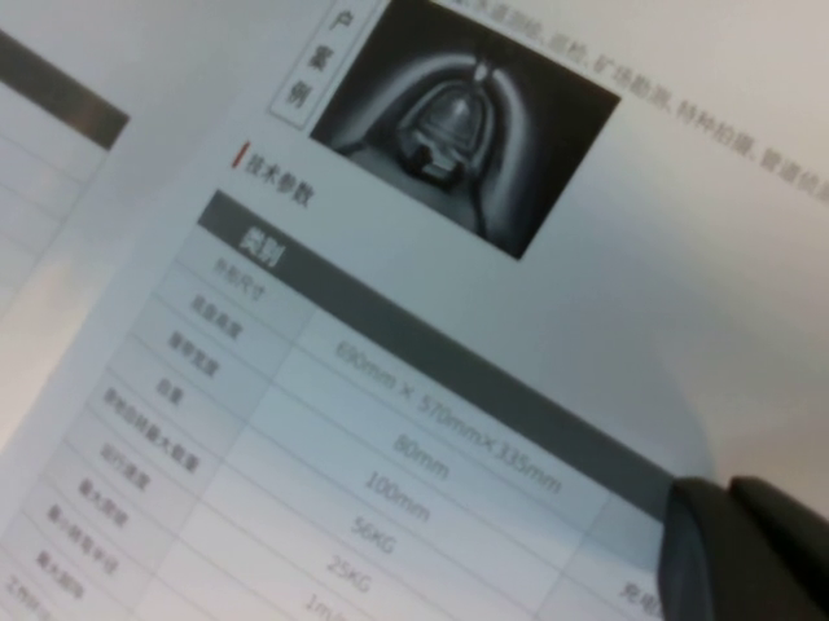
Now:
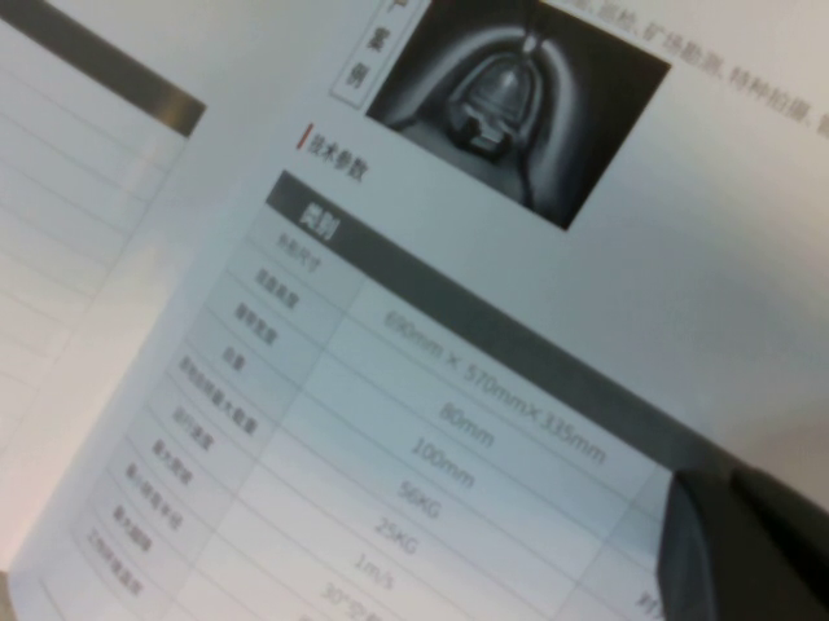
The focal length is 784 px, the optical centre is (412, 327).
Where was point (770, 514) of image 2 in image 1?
on the gripper
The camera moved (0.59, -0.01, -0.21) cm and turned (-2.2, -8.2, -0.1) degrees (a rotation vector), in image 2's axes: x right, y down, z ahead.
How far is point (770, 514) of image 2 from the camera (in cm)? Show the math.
In image 1: it moves with the camera, so can't triangulate
Estimated depth ≈ 10.2 cm
